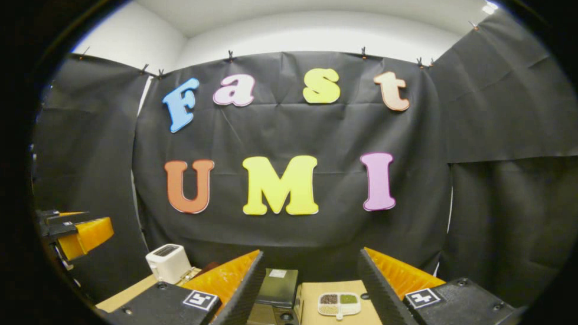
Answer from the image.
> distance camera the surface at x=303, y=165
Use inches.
34.5 inches.
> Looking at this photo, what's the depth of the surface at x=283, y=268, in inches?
30.3 inches.
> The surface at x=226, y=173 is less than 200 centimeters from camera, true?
Yes.
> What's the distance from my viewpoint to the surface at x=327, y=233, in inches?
31.0 inches.
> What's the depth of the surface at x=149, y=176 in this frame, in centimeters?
82.3 centimeters.
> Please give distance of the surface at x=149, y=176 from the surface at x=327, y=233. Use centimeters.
99.5 centimeters.
